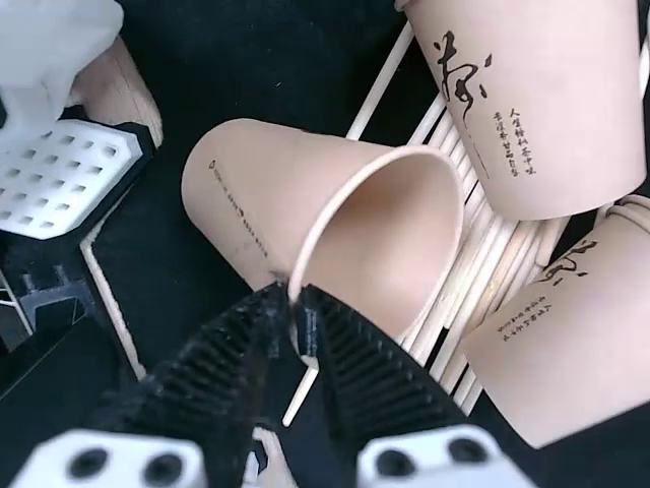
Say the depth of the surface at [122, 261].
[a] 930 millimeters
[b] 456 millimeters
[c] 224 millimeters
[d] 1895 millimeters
[c]
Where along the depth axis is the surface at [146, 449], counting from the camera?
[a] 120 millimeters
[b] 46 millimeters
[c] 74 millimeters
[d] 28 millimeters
[c]
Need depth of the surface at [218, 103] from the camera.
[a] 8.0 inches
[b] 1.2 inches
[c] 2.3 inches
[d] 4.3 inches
[a]
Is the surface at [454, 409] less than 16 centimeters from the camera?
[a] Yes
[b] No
[a]
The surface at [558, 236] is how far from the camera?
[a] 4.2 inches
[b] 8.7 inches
[b]
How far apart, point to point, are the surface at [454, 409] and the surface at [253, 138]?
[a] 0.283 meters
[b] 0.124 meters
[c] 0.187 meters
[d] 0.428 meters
[b]
